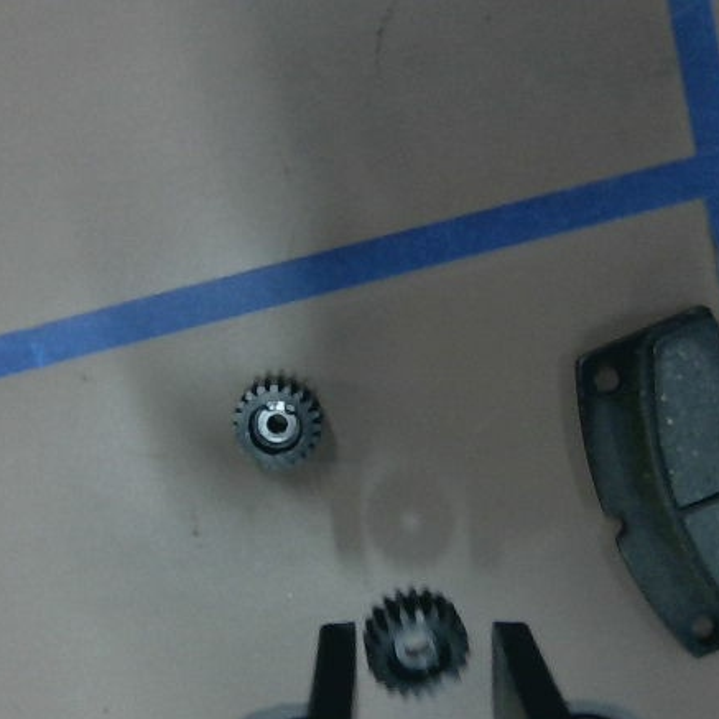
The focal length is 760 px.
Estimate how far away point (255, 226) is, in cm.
18.3
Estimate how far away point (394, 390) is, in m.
0.19
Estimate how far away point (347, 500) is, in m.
0.20
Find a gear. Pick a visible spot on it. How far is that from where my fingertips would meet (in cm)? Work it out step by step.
Where the fingertips would meet: at (423, 670), depth ≈ 16.0 cm
Gear: at (417, 644), depth ≈ 14.8 cm
Forward = object depth − fingertip depth = 14.8 − 16.0 = -1.2 cm
Right of the fingertips ≈ -0.2 cm
Down from the fingertips ≈ -0.9 cm
Distance = √(forward² + right² + down²) = √((-1.2)² + (-0.2)² + (-0.9)²) = 1.5 cm
